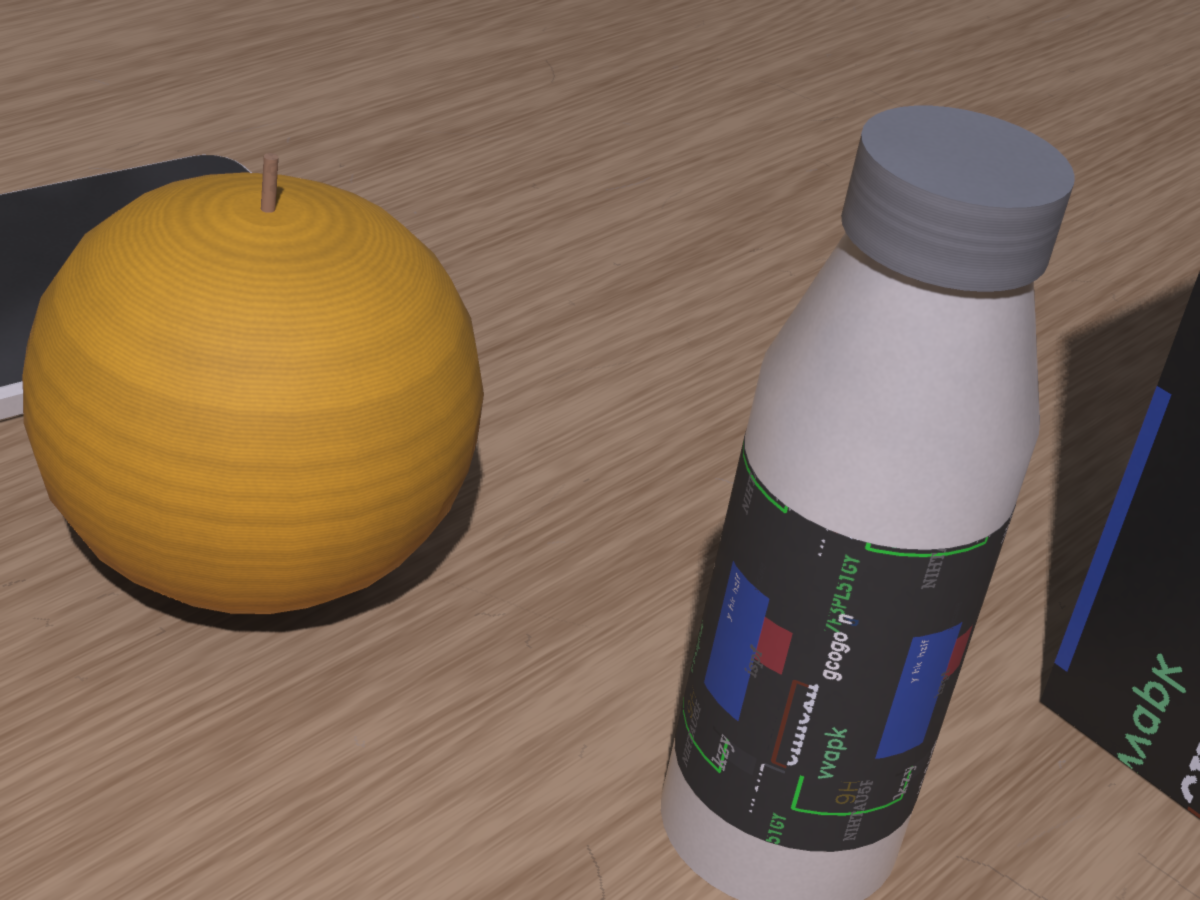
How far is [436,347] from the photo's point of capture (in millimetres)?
346

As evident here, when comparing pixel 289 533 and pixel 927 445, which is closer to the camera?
pixel 927 445

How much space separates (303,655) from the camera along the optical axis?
0.367 metres

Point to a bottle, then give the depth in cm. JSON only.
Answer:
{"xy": [867, 512], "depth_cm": 28.6}

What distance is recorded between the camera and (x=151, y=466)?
330mm

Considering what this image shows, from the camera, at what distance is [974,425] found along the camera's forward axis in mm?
281

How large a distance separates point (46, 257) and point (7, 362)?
0.143 feet

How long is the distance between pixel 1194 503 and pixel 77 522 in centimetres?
19.4

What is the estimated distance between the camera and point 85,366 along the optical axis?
0.333m

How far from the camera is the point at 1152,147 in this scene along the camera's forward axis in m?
0.612

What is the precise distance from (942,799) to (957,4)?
0.395 meters

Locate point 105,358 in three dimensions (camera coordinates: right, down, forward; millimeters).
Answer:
(-82, -15, 331)

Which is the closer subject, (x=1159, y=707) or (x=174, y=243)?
(x=174, y=243)

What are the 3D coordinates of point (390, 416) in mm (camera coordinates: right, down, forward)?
(-35, -6, 337)

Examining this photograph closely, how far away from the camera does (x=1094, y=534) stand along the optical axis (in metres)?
0.437

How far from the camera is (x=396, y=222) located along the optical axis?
36.2 cm

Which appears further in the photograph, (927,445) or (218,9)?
(218,9)

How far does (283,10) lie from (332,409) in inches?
11.82
